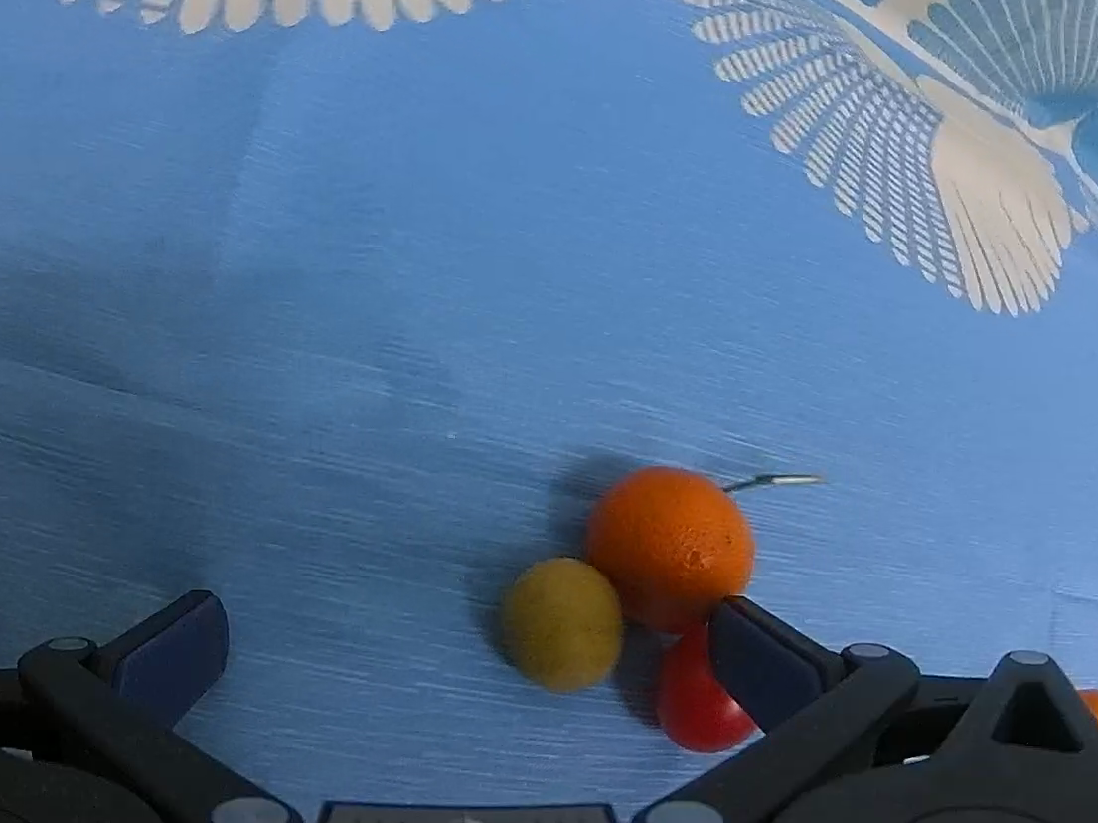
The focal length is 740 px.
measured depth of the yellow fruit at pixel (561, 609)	149 millimeters.
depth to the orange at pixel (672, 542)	151 millimeters.
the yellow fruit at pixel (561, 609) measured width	26 millimeters.
